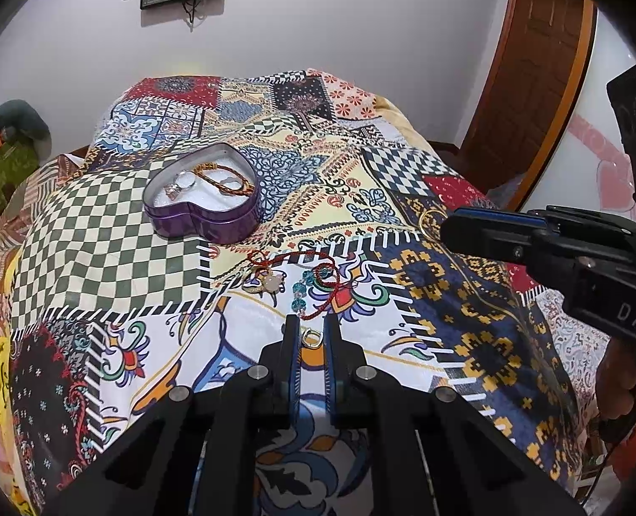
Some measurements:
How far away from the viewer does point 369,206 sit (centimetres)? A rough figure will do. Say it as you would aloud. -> Twenty-one centimetres
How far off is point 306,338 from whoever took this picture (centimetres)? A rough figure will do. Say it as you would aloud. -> Twelve centimetres
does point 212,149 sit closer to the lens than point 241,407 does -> No
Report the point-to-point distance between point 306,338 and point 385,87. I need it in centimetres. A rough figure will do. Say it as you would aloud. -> One hundred seventy-seven centimetres
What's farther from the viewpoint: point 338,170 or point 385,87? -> Point 385,87
